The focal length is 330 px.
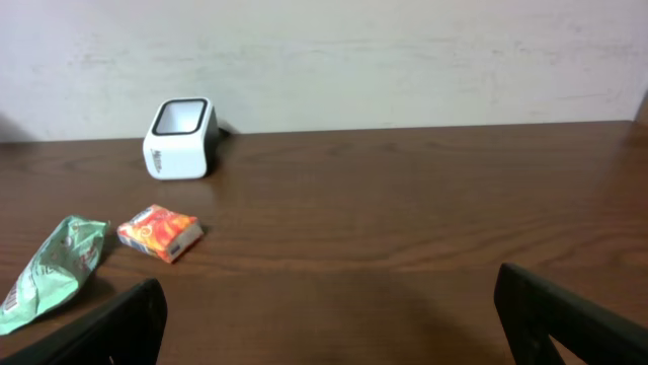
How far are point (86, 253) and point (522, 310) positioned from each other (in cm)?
36.3

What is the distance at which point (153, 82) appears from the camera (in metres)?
0.572

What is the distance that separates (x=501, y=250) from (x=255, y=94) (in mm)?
448

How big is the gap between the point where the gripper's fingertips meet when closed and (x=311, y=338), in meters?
0.189

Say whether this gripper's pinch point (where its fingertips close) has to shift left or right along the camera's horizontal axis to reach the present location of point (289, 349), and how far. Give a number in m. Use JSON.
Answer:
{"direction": "left", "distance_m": 0.024}

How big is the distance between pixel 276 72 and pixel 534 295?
0.541m

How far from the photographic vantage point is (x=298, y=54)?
54.4cm

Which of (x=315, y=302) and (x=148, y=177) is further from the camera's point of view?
(x=148, y=177)

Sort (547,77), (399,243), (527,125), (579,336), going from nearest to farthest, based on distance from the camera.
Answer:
(579,336), (399,243), (547,77), (527,125)

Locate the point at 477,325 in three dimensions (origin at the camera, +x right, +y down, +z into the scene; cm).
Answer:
(12.6, 11.6, 26.2)

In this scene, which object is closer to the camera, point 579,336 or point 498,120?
point 579,336

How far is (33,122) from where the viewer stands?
0.616 metres

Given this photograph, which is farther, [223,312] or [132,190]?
[132,190]

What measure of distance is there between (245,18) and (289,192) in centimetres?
29.2

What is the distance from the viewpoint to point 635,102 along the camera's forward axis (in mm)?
575

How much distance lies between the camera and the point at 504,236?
1.144 feet

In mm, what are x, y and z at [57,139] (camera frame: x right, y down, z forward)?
(-514, -81, 634)

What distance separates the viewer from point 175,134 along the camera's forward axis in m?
0.465

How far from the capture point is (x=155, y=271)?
0.329m

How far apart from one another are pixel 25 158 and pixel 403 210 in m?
0.645

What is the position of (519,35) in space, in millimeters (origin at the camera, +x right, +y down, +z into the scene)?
(320, -233, 523)

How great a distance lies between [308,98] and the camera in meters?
0.582

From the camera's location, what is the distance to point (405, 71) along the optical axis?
1.819ft

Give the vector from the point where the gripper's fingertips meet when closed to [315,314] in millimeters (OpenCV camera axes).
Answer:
(-4, 79, 184)

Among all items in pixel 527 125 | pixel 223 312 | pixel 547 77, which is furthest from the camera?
pixel 527 125

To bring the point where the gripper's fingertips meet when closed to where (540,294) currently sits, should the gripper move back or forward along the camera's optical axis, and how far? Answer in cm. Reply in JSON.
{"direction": "back", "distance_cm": 1.9}

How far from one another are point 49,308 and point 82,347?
10.81 inches
